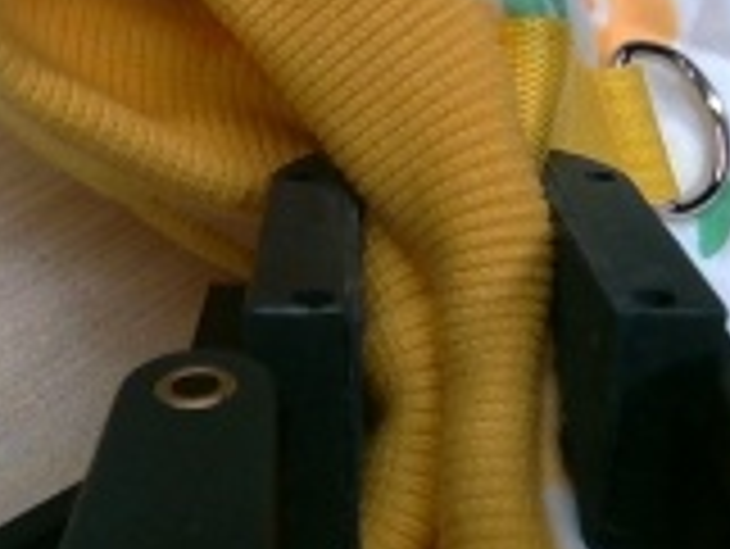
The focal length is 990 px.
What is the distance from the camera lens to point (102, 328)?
0.141 m

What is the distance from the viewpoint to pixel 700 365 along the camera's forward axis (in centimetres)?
7.7

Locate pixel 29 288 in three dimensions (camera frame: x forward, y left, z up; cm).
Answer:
(14.2, 4.8, -0.2)

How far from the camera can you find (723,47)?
0.413 feet

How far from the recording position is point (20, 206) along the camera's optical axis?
14.6 cm

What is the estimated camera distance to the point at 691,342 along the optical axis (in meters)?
0.076

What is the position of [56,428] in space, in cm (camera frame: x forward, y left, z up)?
(13.6, 4.2, -2.1)

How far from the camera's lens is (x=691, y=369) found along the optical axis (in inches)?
3.02

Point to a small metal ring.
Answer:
(677, 120)

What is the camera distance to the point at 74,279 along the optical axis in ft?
0.470

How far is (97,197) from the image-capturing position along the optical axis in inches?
5.84
